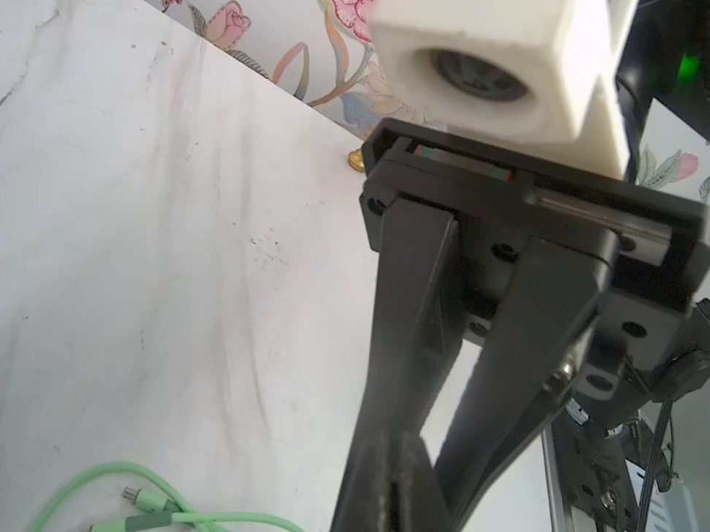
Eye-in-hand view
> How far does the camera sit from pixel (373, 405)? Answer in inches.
Approx. 4.8 in
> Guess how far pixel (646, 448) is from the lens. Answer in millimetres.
Approx. 465 mm
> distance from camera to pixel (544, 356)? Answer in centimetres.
Approx. 11.3 cm
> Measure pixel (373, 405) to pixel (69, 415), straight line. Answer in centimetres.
Approx. 21.2 cm
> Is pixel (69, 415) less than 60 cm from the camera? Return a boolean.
True
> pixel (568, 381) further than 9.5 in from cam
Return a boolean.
False
